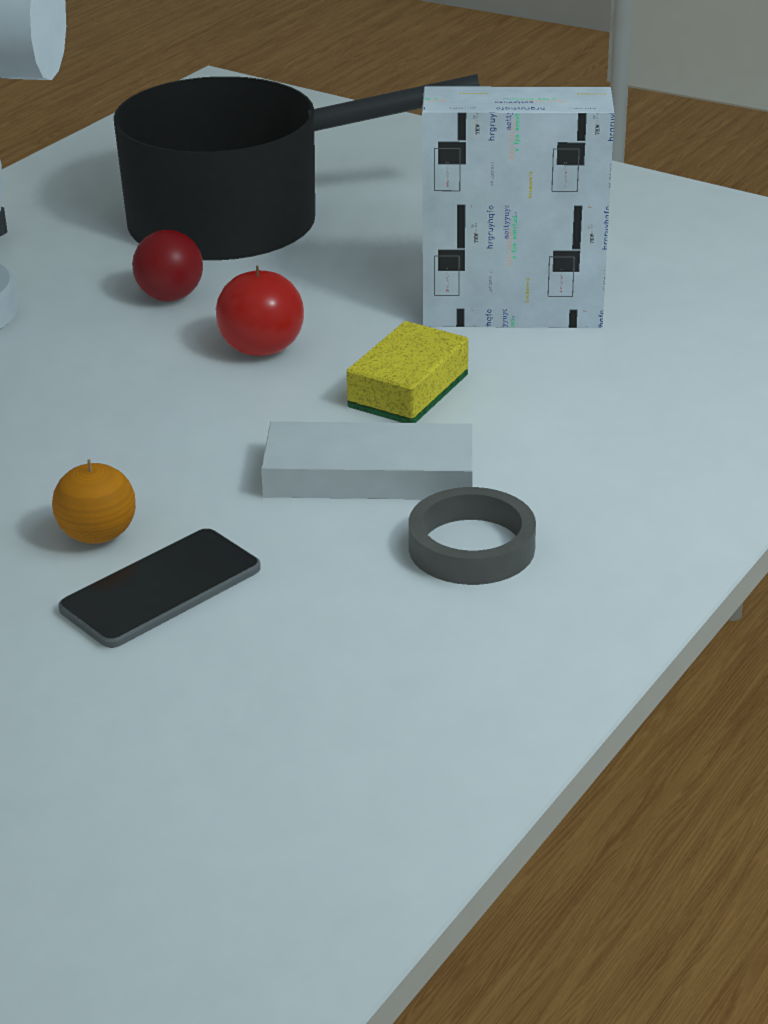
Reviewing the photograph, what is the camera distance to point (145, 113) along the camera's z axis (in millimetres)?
1949

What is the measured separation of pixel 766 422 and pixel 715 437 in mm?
52

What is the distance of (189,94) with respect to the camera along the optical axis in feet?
6.47

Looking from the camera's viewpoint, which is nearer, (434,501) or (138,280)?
(434,501)

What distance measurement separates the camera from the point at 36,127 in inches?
174.37

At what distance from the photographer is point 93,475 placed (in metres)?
1.44

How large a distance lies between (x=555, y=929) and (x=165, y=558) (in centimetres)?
105.7

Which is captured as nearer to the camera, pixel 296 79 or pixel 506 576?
pixel 506 576

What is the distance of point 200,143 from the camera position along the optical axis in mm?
2002

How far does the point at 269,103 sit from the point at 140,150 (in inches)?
7.69

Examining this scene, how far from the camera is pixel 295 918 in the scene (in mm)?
1134

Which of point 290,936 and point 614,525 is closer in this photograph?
point 290,936

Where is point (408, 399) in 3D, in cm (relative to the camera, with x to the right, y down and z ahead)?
(2.1, -9.5, 159.0)

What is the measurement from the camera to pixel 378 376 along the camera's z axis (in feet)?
5.24

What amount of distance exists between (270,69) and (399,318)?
3108 millimetres

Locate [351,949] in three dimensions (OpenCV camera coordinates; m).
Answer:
(-0.019, 0.257, 1.112)

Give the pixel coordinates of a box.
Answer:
(366, 459)

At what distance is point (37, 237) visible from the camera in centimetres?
192.1
